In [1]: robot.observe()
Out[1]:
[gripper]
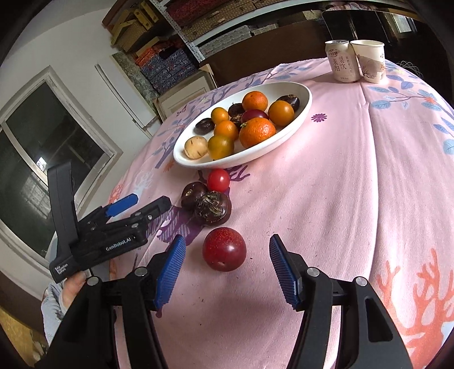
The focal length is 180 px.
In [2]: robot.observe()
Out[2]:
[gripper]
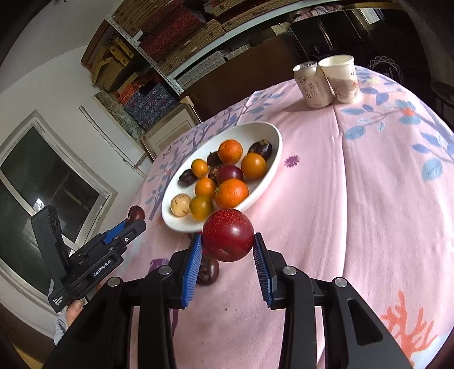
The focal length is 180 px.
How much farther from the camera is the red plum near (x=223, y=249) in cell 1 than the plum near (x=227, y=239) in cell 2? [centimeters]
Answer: 2.5 centimetres
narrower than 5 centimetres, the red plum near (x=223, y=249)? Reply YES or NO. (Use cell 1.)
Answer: YES
